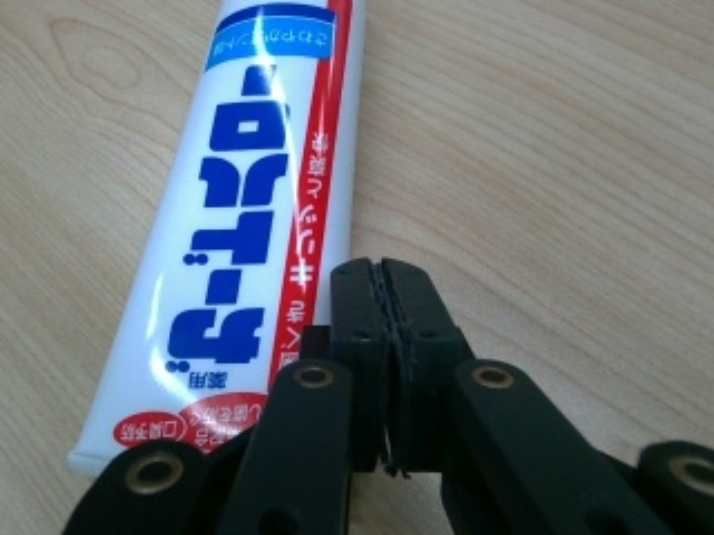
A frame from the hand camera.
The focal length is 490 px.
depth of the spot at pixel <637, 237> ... 0.134 meters
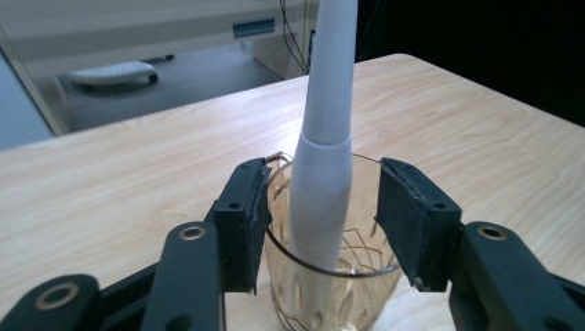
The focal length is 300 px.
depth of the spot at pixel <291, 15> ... 1.402 meters
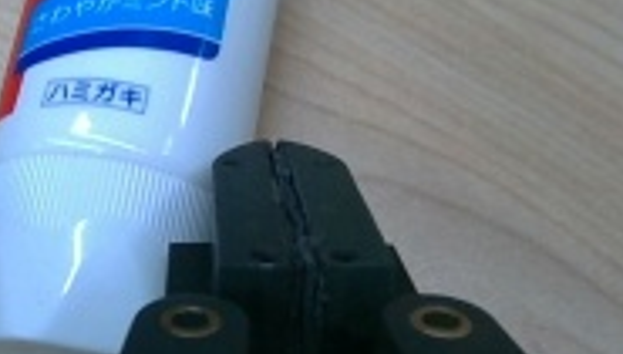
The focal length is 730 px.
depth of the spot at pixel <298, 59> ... 0.143 meters
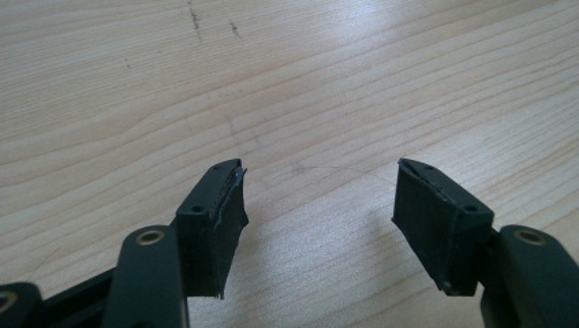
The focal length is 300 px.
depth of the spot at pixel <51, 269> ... 0.114 meters
